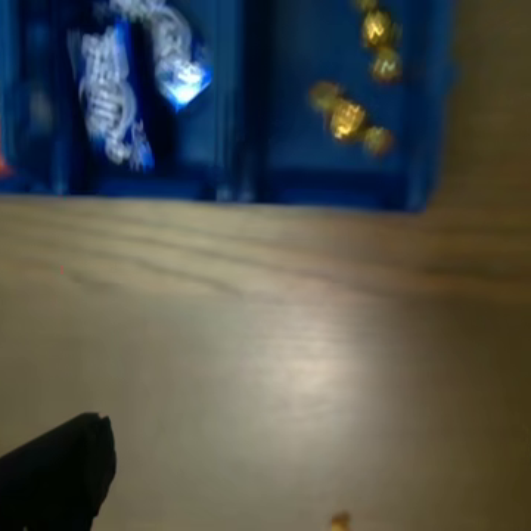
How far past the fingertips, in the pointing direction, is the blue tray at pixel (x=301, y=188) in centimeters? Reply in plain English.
20.3 cm.
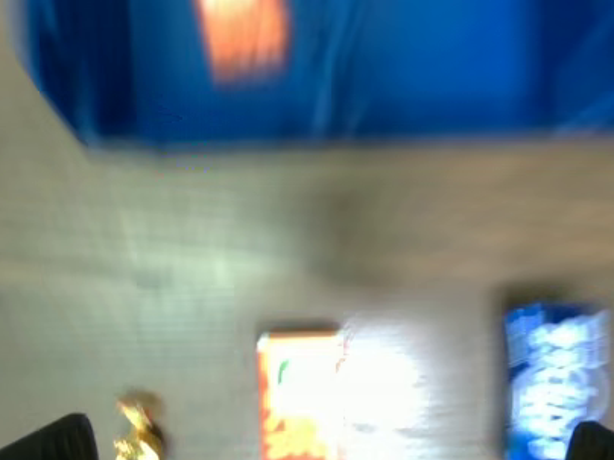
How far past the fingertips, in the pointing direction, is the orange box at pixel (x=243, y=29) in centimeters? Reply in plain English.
18.7 cm.
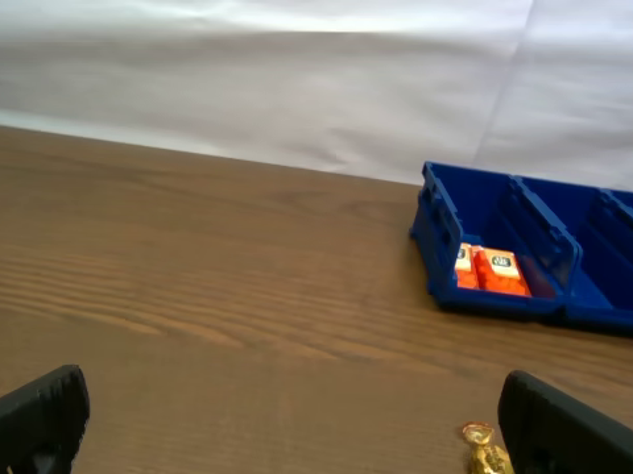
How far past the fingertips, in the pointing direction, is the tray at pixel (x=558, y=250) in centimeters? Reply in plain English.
25.9 cm.
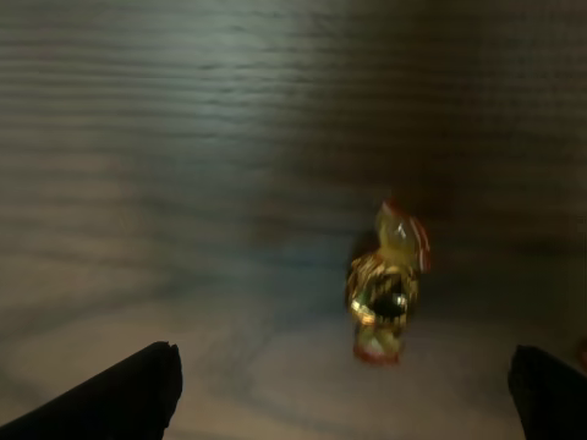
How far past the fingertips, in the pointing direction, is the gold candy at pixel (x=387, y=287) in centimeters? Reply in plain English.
1.7 cm.
